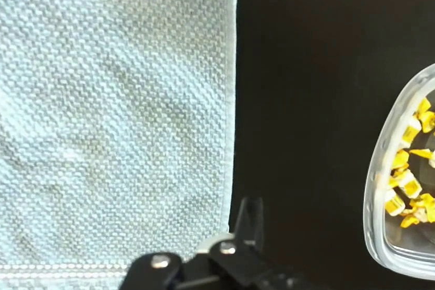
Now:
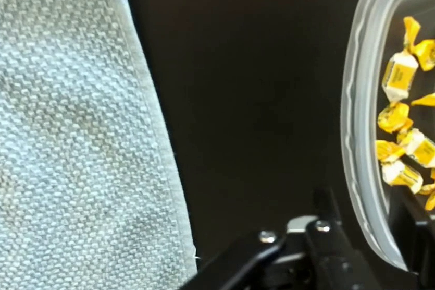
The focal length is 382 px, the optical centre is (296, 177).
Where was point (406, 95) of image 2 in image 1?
[408, 146]
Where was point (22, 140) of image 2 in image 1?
[122, 121]
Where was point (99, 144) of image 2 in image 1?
[181, 136]
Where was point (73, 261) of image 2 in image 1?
[132, 220]
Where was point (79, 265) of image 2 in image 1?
[136, 225]
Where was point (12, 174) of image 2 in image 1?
[107, 146]
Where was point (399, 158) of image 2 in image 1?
[393, 188]
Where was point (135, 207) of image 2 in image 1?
[195, 188]
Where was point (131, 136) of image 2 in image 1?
[208, 135]
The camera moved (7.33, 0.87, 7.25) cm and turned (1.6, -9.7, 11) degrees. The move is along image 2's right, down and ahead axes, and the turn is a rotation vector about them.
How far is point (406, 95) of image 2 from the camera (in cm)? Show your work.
In image 1: (408, 146)
Lens distortion: small
With the camera's turn undone = (408, 146) rotated by (-1.6, 9.7, -11) degrees = (474, 126)
Parallax in x = 474 - 406 = 68 px
Pixels from centre = 474 - 296 = 178 px
Depth = (focal length * move right - pixels from centre * move ahead) / parallax = (382 * 7.33 - 178 * 7.25) / 68 = (2800.06 - 1290.5) / 68 = 1509.56 / 68 = 22.2 cm
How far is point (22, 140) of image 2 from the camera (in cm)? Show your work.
In image 1: (122, 121)
Lens distortion: small
With the camera's turn undone = (122, 121) rotated by (-1.6, 9.7, -11) degrees = (189, 161)
Parallax in x = 189 - 22 = 167 px
Pixels from centre = 189 - 296 = -107 px
Depth = (focal length * move right - pixels from centre * move ahead) / parallax = (382 * 7.33 - (-107) * 7.25) / 167 = (2800.06 - (-775.75)) / 167 = 3575.81 / 167 = 21.4 cm
